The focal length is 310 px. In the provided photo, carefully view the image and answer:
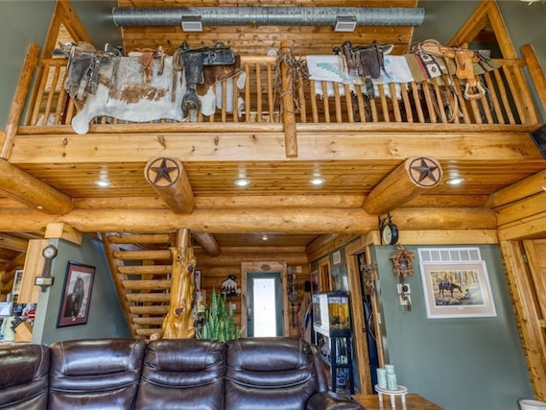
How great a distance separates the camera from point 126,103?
3126 mm

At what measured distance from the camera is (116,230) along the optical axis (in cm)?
403

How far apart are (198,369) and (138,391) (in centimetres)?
45

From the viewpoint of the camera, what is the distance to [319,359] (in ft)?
8.45

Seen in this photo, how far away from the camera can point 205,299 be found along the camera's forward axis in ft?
23.3

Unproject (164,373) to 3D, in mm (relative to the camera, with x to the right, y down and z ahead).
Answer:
(-842, 1304, 2406)

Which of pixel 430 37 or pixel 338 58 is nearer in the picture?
pixel 338 58

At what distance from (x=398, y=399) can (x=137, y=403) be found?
90.0 inches

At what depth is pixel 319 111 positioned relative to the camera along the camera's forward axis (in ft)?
17.6

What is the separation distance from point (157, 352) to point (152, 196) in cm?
212

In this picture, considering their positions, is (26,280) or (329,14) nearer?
(26,280)

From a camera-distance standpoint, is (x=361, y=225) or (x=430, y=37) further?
(x=430, y=37)

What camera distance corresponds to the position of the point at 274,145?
2937 millimetres

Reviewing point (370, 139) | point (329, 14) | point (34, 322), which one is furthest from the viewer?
point (329, 14)

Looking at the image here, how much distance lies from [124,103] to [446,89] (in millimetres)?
3407

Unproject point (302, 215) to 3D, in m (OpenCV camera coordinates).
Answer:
(0.38, 0.14, 3.98)

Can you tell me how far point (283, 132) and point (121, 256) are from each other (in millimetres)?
3462

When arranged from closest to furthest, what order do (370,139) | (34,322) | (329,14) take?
(370,139) < (34,322) < (329,14)

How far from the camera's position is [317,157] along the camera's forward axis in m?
2.93

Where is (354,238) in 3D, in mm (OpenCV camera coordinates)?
(1236, 509, 4682)

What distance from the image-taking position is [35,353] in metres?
2.23

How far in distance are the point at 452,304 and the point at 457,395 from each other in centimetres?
99

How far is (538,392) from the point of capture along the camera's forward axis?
3517 millimetres
